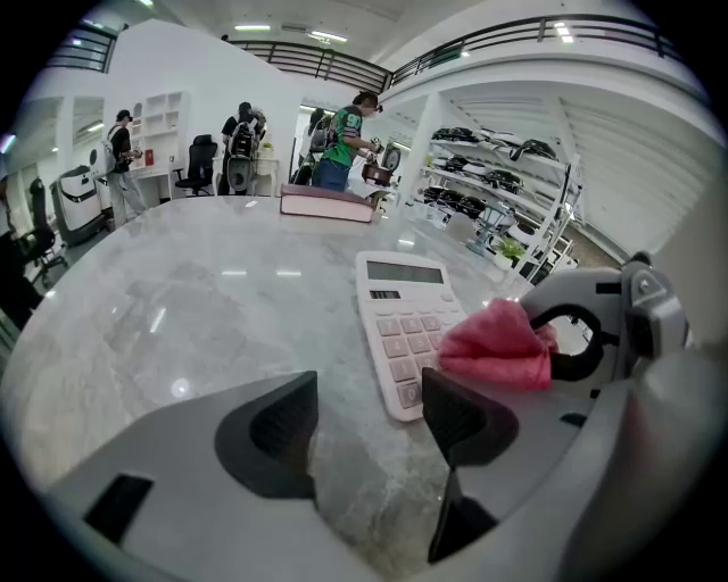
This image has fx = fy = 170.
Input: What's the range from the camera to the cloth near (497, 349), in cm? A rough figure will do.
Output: 10 cm
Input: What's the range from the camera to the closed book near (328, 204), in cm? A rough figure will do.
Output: 36 cm
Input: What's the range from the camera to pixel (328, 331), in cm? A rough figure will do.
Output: 14 cm
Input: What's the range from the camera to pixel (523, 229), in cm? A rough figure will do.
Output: 120 cm
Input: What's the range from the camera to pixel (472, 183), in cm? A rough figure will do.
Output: 152 cm
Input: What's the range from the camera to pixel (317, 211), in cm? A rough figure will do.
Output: 36 cm
